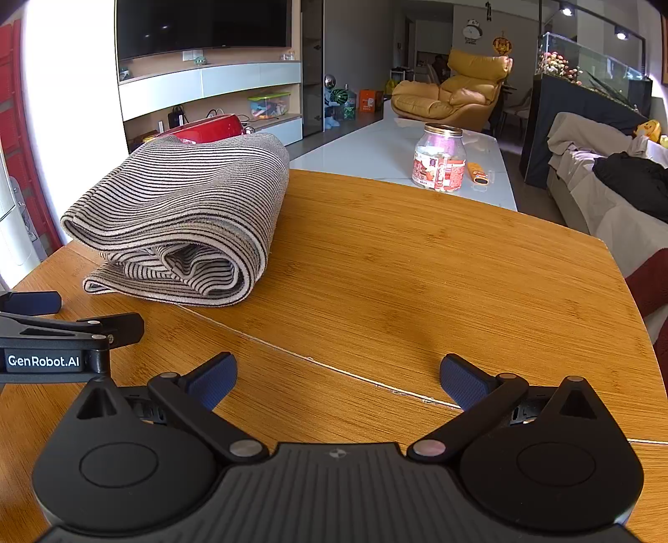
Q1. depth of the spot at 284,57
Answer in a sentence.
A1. Relative to the camera, the spot at 284,57 sits at a depth of 2.17 metres.

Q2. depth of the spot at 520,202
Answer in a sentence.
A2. Relative to the camera, the spot at 520,202 sits at a depth of 1.68 metres.

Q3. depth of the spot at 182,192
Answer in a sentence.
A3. Relative to the camera, the spot at 182,192 sits at a depth of 0.20 metres.

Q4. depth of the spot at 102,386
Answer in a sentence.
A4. Relative to the camera, the spot at 102,386 sits at a depth of 0.07 metres.

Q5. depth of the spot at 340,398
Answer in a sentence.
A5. Relative to the camera, the spot at 340,398 sits at a depth of 0.14 metres.

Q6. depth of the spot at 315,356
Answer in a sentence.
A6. Relative to the camera, the spot at 315,356 sits at a depth of 0.17 metres.

